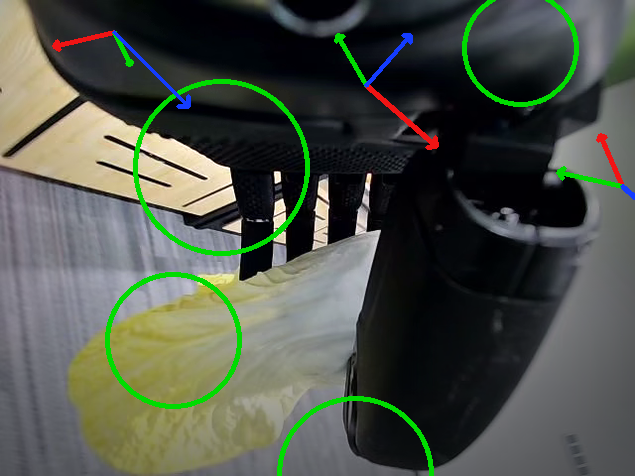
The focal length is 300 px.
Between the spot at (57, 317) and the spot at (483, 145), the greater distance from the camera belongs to the spot at (57, 317).
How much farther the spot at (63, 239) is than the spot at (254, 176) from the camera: 592 millimeters.
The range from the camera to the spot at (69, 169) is 637 millimeters.
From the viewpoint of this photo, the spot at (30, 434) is 533 millimeters away.
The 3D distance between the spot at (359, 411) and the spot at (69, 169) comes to 825 millimeters.
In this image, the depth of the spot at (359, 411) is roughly 79 millimeters.
